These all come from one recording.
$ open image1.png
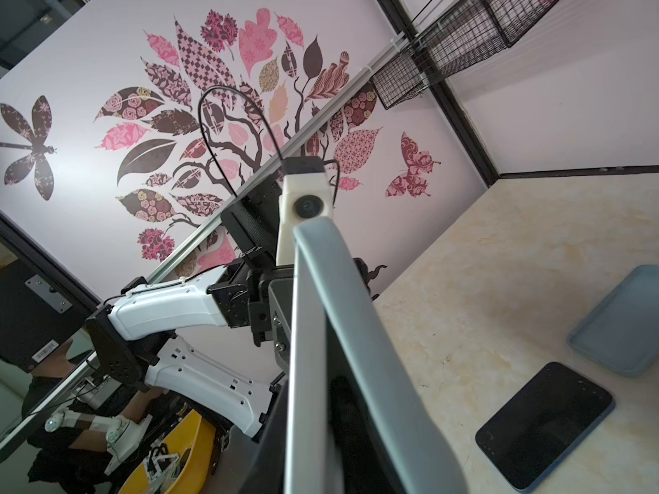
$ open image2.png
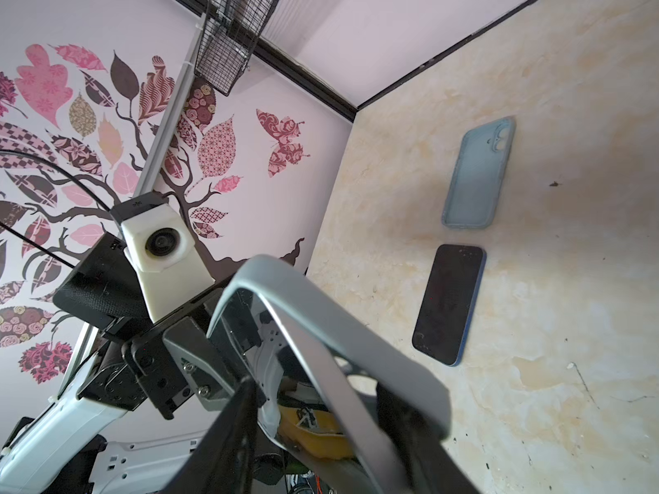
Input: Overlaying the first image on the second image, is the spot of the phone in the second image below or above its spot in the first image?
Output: above
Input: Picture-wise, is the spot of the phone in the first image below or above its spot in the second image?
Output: below
